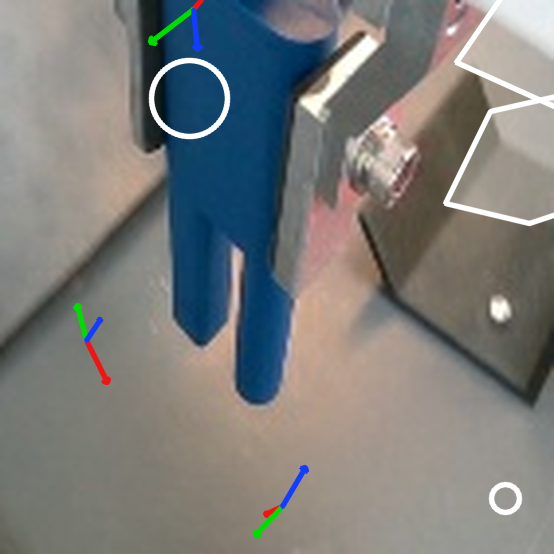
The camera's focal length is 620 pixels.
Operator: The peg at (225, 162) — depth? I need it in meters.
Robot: I'd say 0.137 m.
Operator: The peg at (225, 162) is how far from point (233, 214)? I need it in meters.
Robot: I get 0.011 m.
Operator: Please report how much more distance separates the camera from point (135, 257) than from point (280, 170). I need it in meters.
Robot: Around 0.235 m, I think.
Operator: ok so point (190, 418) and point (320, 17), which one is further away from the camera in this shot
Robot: Point (190, 418) sits farther back.
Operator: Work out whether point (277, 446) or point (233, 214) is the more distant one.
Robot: Point (277, 446), I'd say.
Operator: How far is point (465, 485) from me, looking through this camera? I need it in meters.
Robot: About 0.296 m from the camera.
